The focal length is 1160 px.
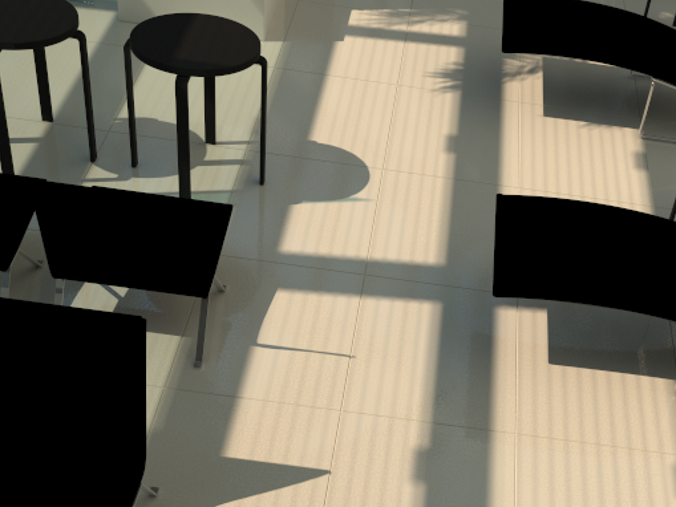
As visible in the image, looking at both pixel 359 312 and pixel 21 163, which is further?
pixel 21 163

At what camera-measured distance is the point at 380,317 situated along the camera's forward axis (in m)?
6.01

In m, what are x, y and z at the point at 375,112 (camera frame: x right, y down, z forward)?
(0.25, -0.87, 7.89)

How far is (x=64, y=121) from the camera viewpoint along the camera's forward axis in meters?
7.43

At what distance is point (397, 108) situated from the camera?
7.96 m

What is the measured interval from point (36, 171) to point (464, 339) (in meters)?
2.66

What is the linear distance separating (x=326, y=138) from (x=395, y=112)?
611 millimetres

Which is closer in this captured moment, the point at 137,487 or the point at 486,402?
the point at 137,487

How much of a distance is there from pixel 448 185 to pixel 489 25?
7.82ft

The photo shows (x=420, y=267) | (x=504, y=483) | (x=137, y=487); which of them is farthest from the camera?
(x=420, y=267)

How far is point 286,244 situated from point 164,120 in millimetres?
1492

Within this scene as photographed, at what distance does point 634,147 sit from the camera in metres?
7.79

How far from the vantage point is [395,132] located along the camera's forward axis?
25.2ft

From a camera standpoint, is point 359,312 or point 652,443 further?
point 359,312

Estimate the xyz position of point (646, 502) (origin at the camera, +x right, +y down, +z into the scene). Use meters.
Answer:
(1.37, 1.07, 5.00)

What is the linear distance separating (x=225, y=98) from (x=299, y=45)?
0.98 m

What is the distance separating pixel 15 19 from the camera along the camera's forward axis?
21.8 feet

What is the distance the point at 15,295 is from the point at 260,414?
1466mm

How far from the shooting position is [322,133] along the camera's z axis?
7591 mm

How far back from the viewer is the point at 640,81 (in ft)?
28.3

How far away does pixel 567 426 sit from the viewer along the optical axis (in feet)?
17.7

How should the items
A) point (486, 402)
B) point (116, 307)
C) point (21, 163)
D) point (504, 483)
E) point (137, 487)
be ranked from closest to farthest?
point (137, 487), point (504, 483), point (486, 402), point (116, 307), point (21, 163)

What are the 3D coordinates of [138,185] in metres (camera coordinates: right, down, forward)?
(-1.11, -0.36, 6.90)
